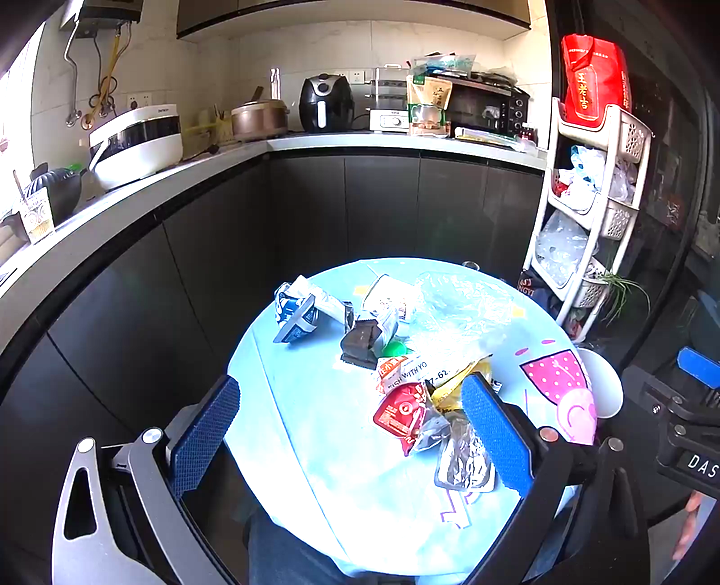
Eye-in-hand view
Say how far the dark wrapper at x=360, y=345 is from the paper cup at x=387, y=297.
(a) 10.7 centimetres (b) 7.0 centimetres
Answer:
(a)
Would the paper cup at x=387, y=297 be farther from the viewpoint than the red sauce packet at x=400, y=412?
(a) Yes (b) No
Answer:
(a)
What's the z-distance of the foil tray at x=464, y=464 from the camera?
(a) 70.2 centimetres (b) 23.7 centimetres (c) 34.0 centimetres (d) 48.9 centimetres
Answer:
(b)
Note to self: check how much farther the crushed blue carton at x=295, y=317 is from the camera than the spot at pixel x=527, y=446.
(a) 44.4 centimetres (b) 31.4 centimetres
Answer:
(b)
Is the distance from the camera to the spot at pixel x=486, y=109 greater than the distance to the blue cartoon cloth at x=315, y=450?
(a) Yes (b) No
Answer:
(a)
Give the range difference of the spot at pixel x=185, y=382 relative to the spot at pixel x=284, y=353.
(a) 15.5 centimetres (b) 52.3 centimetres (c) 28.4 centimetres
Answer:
(a)
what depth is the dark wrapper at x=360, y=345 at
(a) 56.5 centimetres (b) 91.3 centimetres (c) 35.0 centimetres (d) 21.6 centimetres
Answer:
(c)
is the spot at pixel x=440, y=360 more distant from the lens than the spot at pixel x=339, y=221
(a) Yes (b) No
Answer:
(b)
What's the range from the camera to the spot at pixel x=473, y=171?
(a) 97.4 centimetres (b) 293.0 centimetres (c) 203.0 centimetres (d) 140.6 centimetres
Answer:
(a)
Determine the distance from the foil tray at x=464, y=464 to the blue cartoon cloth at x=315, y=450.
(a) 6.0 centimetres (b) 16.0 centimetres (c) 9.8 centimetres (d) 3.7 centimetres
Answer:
(b)
